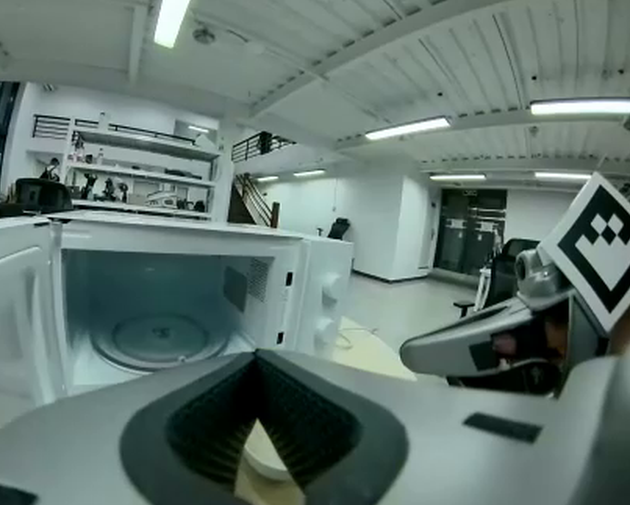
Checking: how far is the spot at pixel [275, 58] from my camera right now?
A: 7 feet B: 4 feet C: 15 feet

A

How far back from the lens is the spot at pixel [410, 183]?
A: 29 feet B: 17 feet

B

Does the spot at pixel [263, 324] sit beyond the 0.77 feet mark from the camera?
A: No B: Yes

B

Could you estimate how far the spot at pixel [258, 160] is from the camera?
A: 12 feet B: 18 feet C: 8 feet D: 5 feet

B

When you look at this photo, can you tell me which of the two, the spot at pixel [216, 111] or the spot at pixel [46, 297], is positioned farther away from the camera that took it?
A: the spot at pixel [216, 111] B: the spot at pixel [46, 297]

A

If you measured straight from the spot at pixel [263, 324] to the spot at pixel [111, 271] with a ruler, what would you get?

1 foot

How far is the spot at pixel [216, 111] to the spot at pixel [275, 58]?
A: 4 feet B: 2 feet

A

